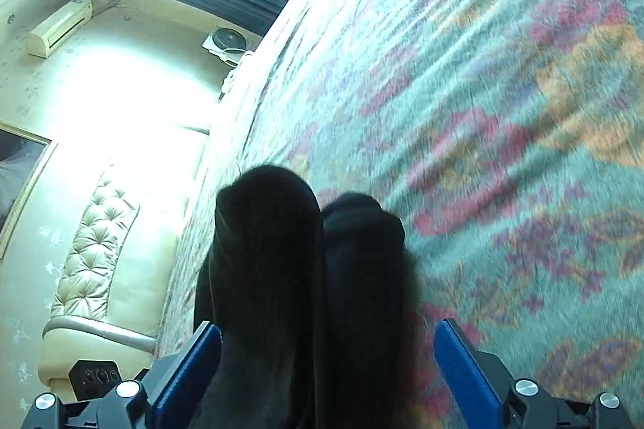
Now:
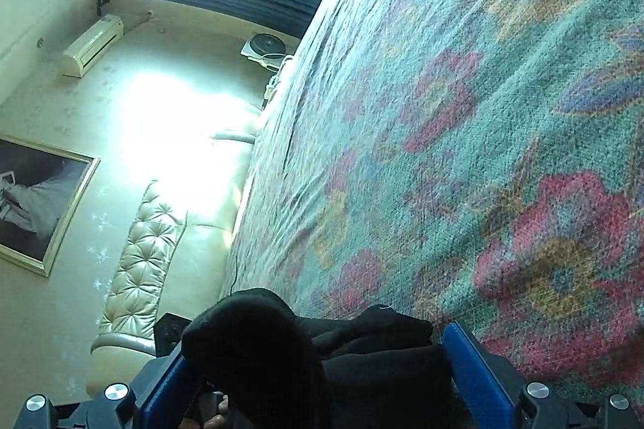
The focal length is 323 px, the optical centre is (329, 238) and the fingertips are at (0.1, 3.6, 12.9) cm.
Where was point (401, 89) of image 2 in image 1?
[359, 74]
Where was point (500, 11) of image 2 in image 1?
[437, 20]
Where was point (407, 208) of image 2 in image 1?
[359, 152]
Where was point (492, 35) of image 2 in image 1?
[428, 35]
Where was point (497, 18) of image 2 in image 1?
[434, 24]
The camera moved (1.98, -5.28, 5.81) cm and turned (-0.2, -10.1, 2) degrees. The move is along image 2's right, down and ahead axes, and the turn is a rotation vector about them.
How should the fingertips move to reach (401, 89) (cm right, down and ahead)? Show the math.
In image 1: (359, 74)
Lens distortion: too large to triangulate
Depth ≈ 22.2 cm
Right of the camera ≈ 5.5 cm
Down from the camera ≈ -11.4 cm
Offset = (right, down, depth) - fingertips = (5.5, -11.4, 22.2) - (0.1, 3.6, 12.9) = (5.4, -15.0, 9.3) cm
Between the fingers? no
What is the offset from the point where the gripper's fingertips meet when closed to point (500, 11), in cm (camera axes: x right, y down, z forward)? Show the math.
In image 1: (437, 20)
Lens distortion: too large to triangulate
Depth ≈ 12.0 cm
Right of the camera ≈ 9.1 cm
Down from the camera ≈ -12.0 cm
Offset = (right, down, depth) - fingertips = (9.1, -12.0, 12.0) - (0.1, 3.6, 12.9) = (9.0, -15.6, -0.9) cm
Between the fingers? no
